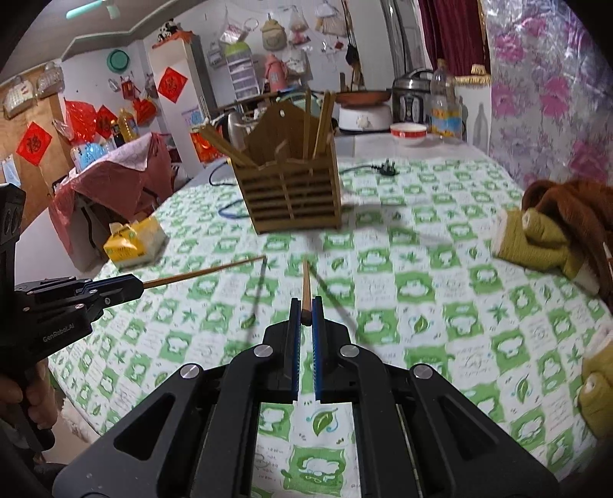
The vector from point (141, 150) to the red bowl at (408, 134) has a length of 181 cm.
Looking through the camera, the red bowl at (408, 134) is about 60 cm away.
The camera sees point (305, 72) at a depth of 190 cm.
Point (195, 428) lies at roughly 5 cm from the camera.
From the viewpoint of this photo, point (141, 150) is 139 cm away.
